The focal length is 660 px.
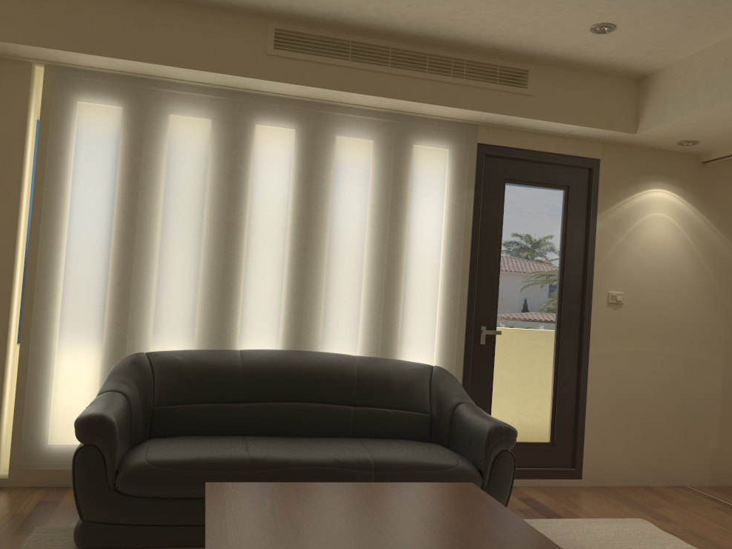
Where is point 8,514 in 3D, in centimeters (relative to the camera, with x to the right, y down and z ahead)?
(-192, 129, 351)

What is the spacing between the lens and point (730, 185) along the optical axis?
526cm

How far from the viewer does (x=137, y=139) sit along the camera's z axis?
4.17m

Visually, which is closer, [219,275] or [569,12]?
[569,12]

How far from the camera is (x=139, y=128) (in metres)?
4.18

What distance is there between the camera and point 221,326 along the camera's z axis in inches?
168

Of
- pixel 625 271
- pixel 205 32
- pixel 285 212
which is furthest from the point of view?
pixel 625 271

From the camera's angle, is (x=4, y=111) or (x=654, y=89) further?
(x=654, y=89)

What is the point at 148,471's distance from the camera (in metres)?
3.16

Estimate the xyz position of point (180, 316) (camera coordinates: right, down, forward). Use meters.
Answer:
(-1.19, 0.27, 4.21)

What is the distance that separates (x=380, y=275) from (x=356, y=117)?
3.60ft

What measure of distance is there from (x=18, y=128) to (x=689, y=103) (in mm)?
4219

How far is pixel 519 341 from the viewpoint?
15.9 ft

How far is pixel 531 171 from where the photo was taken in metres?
4.87

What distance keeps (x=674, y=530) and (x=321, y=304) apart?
2614 millimetres

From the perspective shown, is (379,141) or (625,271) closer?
(379,141)

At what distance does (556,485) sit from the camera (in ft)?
15.9

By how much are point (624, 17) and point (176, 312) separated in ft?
10.6

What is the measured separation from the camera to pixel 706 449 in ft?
16.9

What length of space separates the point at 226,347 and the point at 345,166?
145 cm

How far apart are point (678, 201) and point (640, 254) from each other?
0.54 metres

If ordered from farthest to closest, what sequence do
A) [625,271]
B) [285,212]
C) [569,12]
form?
[625,271] → [285,212] → [569,12]

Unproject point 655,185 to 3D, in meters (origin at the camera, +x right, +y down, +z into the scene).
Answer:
(2.25, -0.70, 5.09)
